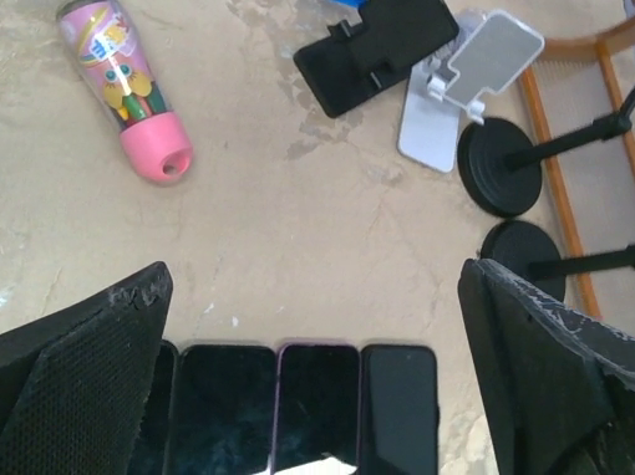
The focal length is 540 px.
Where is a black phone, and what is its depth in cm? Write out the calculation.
Location: (223, 407)
Edge pixels: (171, 408), (273, 413)
Span in the image = √((273 - 171)² + (413 - 408)²) = 102 px
Physical span ≈ 7.1 cm
Distance from the camera = focal length · physical span / span in the image = 540 · 7.1 / 102 = 37.6 cm
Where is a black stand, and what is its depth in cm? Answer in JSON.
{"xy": [498, 154], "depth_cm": 55.9}
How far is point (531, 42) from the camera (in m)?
0.47
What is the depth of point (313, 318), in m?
0.43
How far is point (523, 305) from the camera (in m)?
0.11
